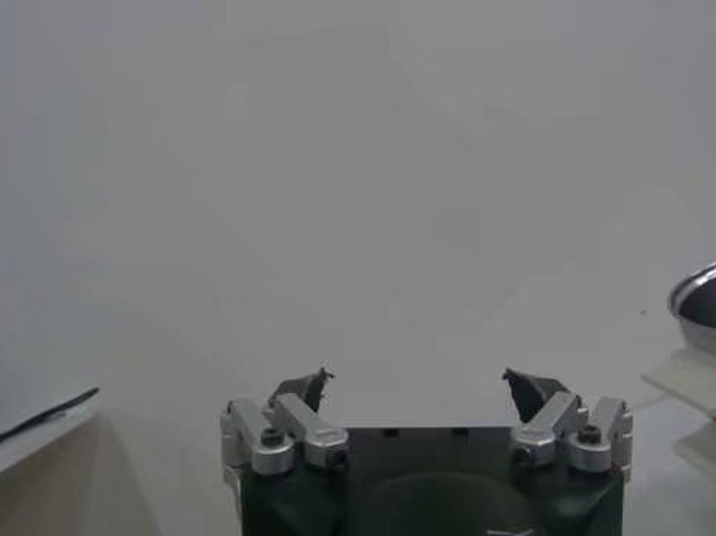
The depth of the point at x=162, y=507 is 699 millimetres.
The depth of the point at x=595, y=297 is 636 millimetres.
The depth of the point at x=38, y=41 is 634 millimetres.
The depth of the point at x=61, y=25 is 630 millimetres.
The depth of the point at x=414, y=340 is 652 millimetres.
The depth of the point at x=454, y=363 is 654 millimetres.
